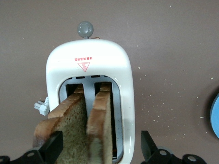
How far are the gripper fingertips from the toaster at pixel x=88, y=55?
4.1 in

